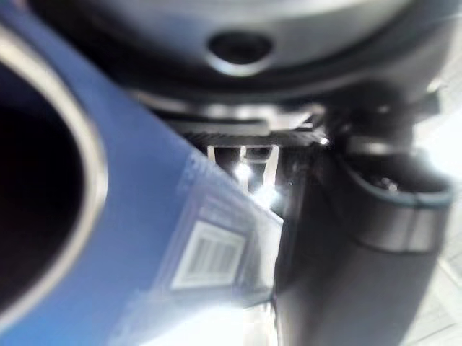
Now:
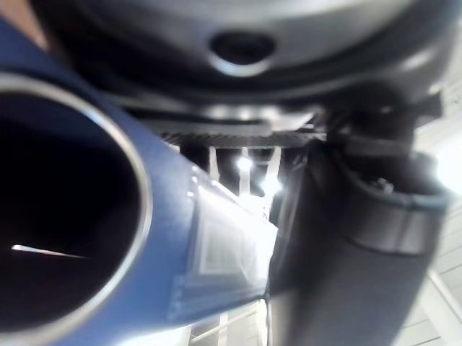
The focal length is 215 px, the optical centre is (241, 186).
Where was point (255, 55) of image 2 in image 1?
on the gripper
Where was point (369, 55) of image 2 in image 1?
on the gripper
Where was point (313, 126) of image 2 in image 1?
on the gripper
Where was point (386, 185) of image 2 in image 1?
on the gripper
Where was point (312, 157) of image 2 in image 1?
on the gripper
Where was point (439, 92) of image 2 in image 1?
on the gripper
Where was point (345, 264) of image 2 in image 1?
on the gripper
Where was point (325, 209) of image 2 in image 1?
on the gripper
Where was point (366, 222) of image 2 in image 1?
on the gripper
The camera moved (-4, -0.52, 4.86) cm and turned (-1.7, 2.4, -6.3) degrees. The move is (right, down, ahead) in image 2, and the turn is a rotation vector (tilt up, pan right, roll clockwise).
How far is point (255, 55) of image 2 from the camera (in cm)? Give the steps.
Match in image 1: it moves with the camera, so can't triangulate
Depth by eye ≈ 4.3 cm
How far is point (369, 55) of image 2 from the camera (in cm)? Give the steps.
Match in image 1: it moves with the camera, so can't triangulate
Depth by eye ≈ 4.1 cm
